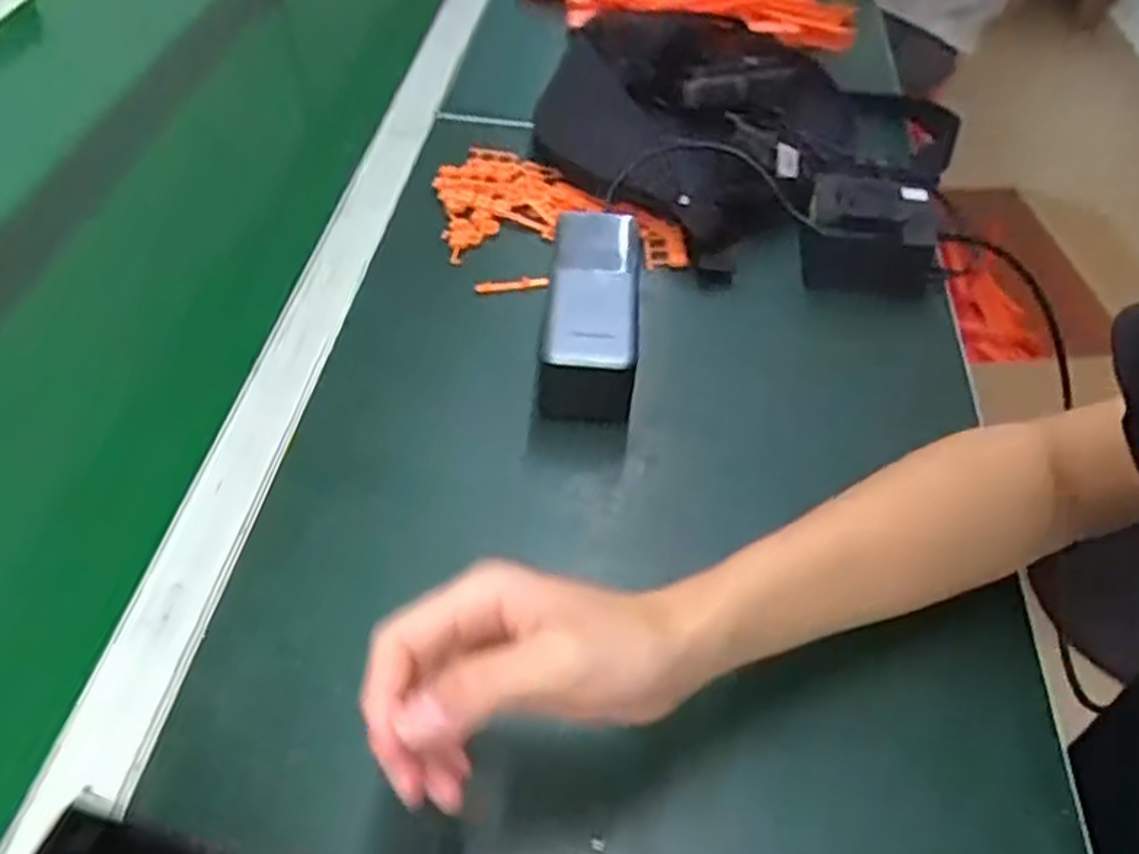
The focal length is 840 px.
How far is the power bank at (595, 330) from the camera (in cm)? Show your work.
Edge pixels: (596, 212), (583, 422)
Physical size ≈ 12.8 cm
Size in pixels = √((596 − 583)² + (422 − 212)²) = 210 px
Distance = focal length × physical size / size in pixels = 840 × 12.8 / 210 = 51.2 cm
